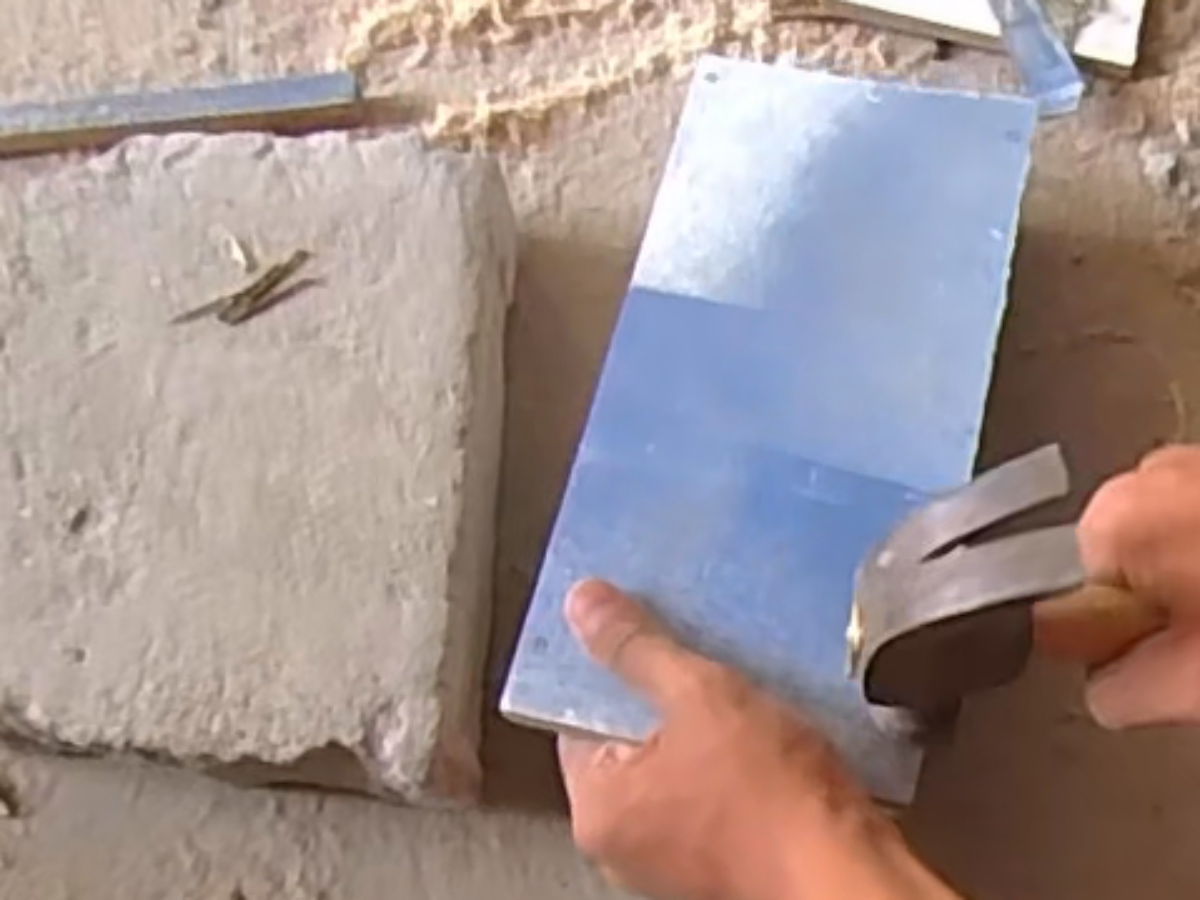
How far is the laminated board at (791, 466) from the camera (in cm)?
50.8
